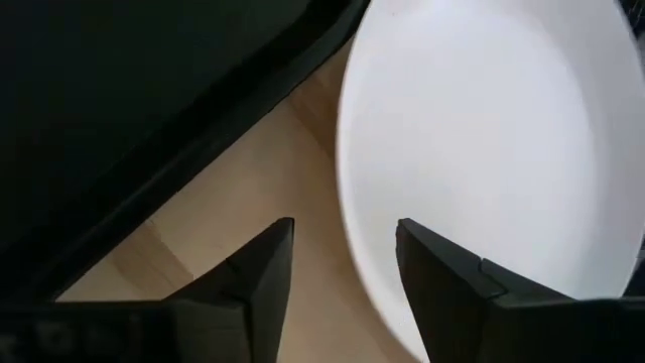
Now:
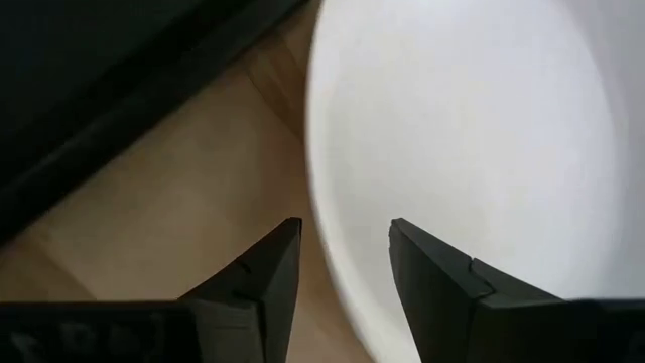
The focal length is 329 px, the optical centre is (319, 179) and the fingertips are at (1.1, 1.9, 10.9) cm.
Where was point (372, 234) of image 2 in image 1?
[385, 229]
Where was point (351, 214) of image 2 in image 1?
[367, 211]
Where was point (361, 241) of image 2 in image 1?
[376, 233]
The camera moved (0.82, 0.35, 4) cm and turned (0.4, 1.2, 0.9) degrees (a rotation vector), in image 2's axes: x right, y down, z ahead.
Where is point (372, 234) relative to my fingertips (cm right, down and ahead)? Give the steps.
Same point in image 1: (385, 229)
Lens distortion: small
Corrected for the turn = (385, 229) rotated by (-0.4, -1.2, -0.9) degrees = (379, 230)
Shift in x = 379 - 372 = 7 px, too small to triangulate
Estimated depth: about 13.4 cm
Right of the camera = (x - centre x) * depth / focal length = (372 - 319) * 13.4 / 329 = 2.2 cm
Down from the camera = (y - centre y) * depth / focal length = (234 - 179) * 13.4 / 329 = 2.2 cm
From the fingertips = (right, down, depth) - fingertips = (2.2, 2.2, 13.4) - (1.1, 1.9, 10.9) = (1.1, 0.3, 2.5) cm
Between the fingers? no
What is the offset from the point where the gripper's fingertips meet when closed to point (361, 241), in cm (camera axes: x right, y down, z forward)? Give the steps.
Same point in image 1: (376, 233)
Lens distortion: small
Corrected for the turn = (376, 233) rotated by (-0.4, -1.2, -0.9) degrees = (370, 234)
Shift in x = 370 - 361 = 9 px, too small to triangulate
Estimated depth: about 13.2 cm
Right of the camera = (x - centre x) * depth / focal length = (361 - 319) * 13.2 / 329 = 1.7 cm
Down from the camera = (y - centre y) * depth / focal length = (241 - 179) * 13.2 / 329 = 2.5 cm
From the fingertips = (right, down, depth) - fingertips = (1.7, 2.5, 13.2) - (1.1, 1.9, 10.9) = (0.6, 0.6, 2.3) cm
Between the fingers? no
